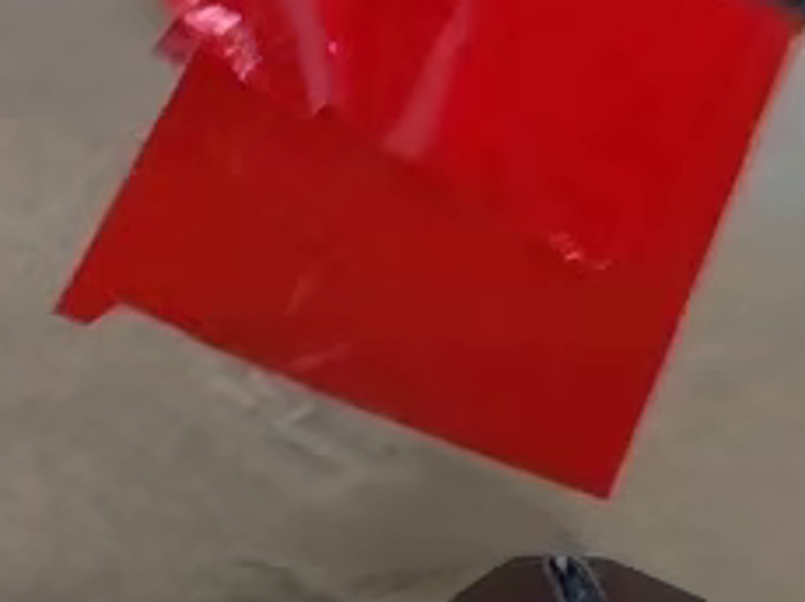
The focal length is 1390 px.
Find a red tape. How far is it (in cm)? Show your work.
Position in the image: (432, 187)
Endpoints: (177, 14), (717, 230)
Size in pixels = sqrt((717 - 177)^2 + (230 - 14)^2) = 582 px
True size ≈ 4.7 cm
Distance = focal length * true size / size in pixels = 1390 * 4.7 / 582 = 11.2 cm
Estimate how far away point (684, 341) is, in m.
0.112
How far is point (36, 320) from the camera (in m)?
0.101
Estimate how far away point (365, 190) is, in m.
0.109
